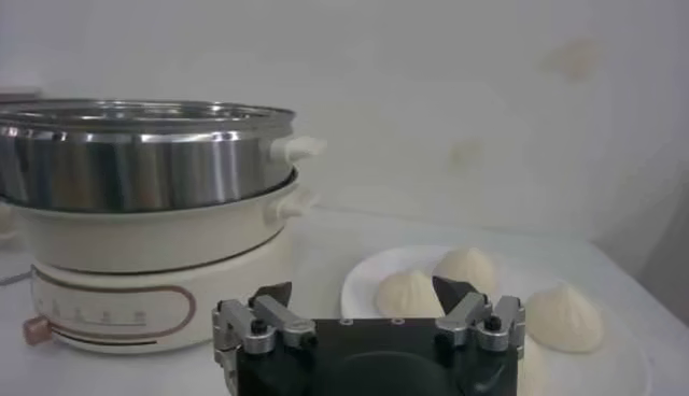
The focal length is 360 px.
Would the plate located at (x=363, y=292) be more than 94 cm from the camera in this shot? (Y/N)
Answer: N
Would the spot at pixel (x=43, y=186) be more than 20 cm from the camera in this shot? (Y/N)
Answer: Y
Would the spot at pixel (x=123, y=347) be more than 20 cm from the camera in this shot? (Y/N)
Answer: Y
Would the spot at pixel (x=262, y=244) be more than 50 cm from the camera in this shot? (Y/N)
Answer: N
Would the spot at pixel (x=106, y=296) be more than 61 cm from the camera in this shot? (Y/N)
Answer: N
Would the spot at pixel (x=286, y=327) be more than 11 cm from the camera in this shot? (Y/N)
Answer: Y
